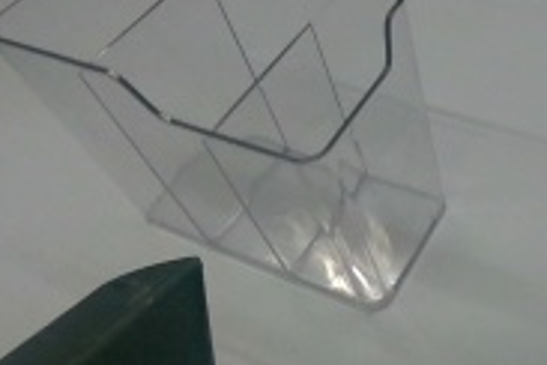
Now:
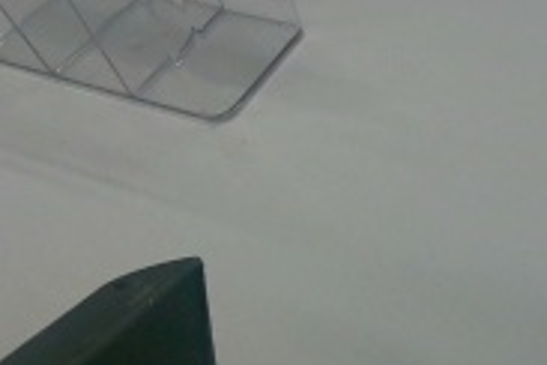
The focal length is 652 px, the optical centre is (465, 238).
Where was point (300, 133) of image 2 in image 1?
[456, 327]
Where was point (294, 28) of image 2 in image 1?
[438, 201]
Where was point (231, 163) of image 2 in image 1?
[393, 359]
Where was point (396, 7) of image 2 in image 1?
[535, 178]
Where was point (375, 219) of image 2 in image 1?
out of view
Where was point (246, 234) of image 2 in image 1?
out of view
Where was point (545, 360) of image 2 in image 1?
out of view
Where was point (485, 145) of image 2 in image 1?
out of view
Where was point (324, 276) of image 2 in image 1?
out of view
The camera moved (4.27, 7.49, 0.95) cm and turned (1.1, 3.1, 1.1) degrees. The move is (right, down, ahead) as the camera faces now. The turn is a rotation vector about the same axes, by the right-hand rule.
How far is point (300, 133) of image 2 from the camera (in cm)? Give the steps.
In image 1: (456, 327)
Lens distortion: small
Without the rotation = (456, 327) rotated by (-1.1, -3.1, -1.1) degrees = (422, 340)
Shift in y = 340 - 133 = 207 px
Pixels from centre = 340 - 238 = 102 px
Depth = (focal length * move down - pixels from centre * move ahead) / shift = (652 * 7.49 - 102 * 0.95) / 207 = (4883.48 - 96.9) / 207 = 4786.58 / 207 = 23.1 cm
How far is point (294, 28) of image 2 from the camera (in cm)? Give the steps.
In image 1: (438, 201)
Lens distortion: small
Without the rotation = (438, 201) rotated by (-1.1, -3.1, -1.1) degrees = (402, 214)
Shift in y = 214 - 28 = 186 px
Pixels from centre = 214 - 238 = -24 px
Depth = (focal length * move down - pixels from centre * move ahead) / shift = (652 * 7.49 - (-24) * 0.95) / 186 = (4883.48 - (-22.8)) / 186 = 4906.28 / 186 = 26.4 cm
